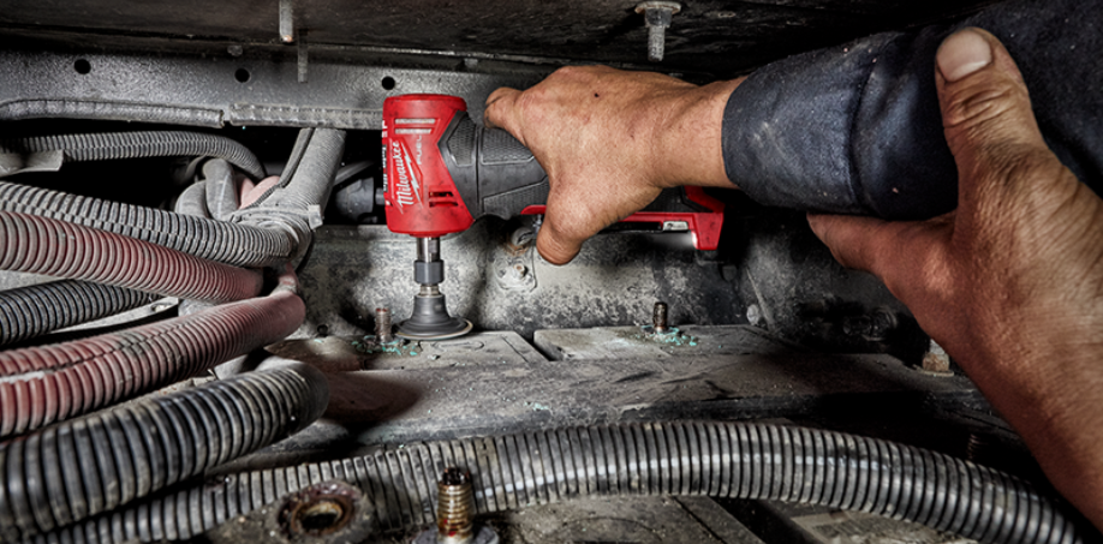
Tell me how far into the scene the red power tool at x=475, y=189 sits, measured from the camera.
A: 725 mm
B: 355 mm
C: 507 mm
C
